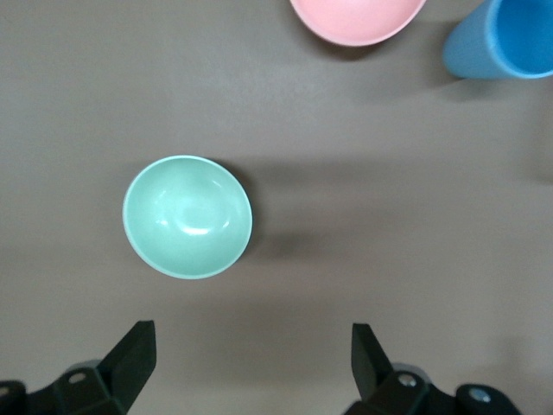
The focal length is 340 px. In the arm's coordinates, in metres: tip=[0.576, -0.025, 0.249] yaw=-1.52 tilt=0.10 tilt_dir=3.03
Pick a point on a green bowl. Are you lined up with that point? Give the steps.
Green bowl: at (187, 209)
Going straight down, the gripper lands at: (270, 214)
Gap right in the image ~ -0.100 m
Gap up in the image ~ 0.008 m
Image right, in the arm's axes = (cos(yaw), sin(yaw)) = (cos(-1.52), sin(-1.52)) = (0.051, -0.999)
Image up, in the arm's axes = (-sin(yaw), cos(yaw)) = (0.999, 0.051)
Move = gap right * image right + gap up * image up = -0.100 * (0.051, -0.999) + 0.008 * (0.999, 0.051) = (0.003, 0.100) m
New position = tip + move = (0.576, -0.025) + (0.003, 0.100) = (0.579, 0.075) m
Distance to move = sqrt(0.003**2 + 0.100**2) = 0.100 m
Lined up (within 0.02 m)? 0.100 >= 0.02, so no
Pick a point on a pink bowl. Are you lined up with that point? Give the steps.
Pink bowl: at (344, 22)
Going straight down, the gripper lands at: (270, 214)
Gap right in the image ~ 0.078 m
Gap up in the image ~ 0.204 m
Image right, in the arm's axes = (cos(yaw), sin(yaw)) = (cos(-1.52), sin(-1.52)) = (0.051, -0.999)
Image up, in the arm's axes = (-sin(yaw), cos(yaw)) = (0.999, 0.051)
Move = gap right * image right + gap up * image up = 0.078 * (0.051, -0.999) + 0.204 * (0.999, 0.051) = (0.208, -0.068) m
New position = tip + move = (0.576, -0.025) + (0.208, -0.068) = (0.784, -0.093) m
Distance to move = sqrt(0.208**2 + (-0.068)**2) = 0.219 m
Lined up (within 0.02 m)? 0.219 >= 0.02, so no
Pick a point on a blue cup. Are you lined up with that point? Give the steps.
Blue cup: at (504, 41)
Going straight down, the gripper lands at: (270, 214)
Gap right in the image ~ 0.242 m
Gap up in the image ~ 0.185 m
Image right, in the arm's axes = (cos(yaw), sin(yaw)) = (cos(-1.52), sin(-1.52)) = (0.051, -0.999)
Image up, in the arm's axes = (-sin(yaw), cos(yaw)) = (0.999, 0.051)
Move = gap right * image right + gap up * image up = 0.242 * (0.051, -0.999) + 0.185 * (0.999, 0.051) = (0.197, -0.232) m
New position = tip + move = (0.576, -0.025) + (0.197, -0.232) = (0.773, -0.257) m
Distance to move = sqrt(0.197**2 + (-0.232)**2) = 0.304 m
Lined up (within 0.02 m)? 0.304 >= 0.02, so no
